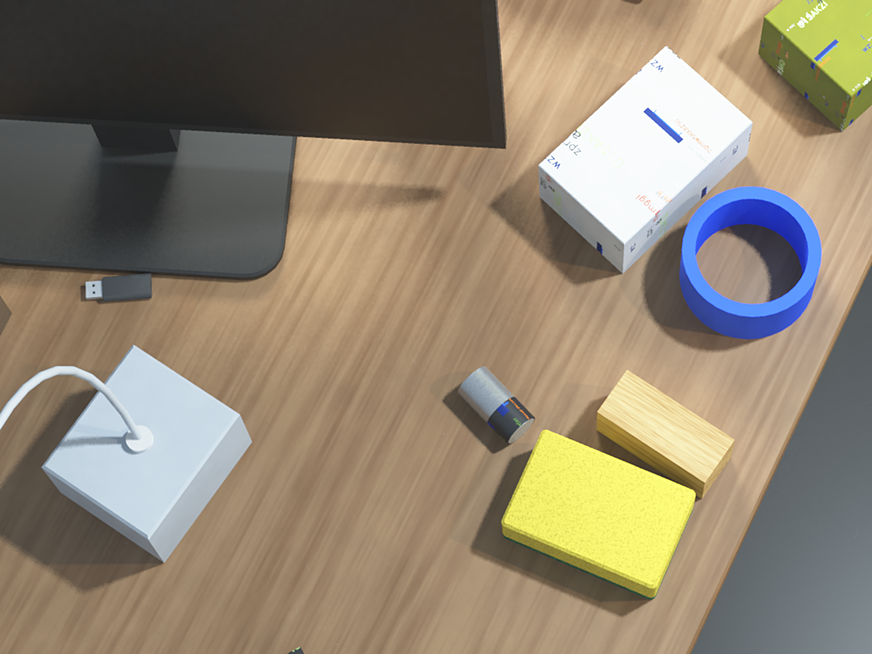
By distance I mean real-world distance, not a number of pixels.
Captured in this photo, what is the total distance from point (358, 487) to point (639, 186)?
0.279 meters

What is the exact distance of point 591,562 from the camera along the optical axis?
64.17 inches

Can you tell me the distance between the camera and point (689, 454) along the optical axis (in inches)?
64.66

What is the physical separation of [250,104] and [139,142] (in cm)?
13.8

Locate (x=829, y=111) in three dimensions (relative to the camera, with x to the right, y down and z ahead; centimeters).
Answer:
(27.6, -15.1, 174.7)

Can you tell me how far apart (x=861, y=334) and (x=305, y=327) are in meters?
1.073

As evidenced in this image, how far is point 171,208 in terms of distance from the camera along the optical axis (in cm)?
175.3

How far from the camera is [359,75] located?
159.0 cm

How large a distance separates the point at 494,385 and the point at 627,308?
11.3 cm

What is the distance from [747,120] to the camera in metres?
1.698

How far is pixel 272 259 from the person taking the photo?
1737 mm

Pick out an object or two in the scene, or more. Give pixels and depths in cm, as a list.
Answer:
- box (644,159): 169.3 cm
- sponge (598,514): 163.8 cm

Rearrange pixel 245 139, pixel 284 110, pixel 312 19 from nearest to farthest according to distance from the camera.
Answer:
pixel 312 19
pixel 284 110
pixel 245 139

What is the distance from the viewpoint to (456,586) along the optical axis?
1.666 metres

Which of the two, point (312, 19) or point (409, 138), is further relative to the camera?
point (409, 138)

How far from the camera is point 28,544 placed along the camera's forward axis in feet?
5.549

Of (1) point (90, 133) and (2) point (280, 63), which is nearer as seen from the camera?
(2) point (280, 63)

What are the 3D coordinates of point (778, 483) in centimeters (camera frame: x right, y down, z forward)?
(35.9, 16.4, 260.8)
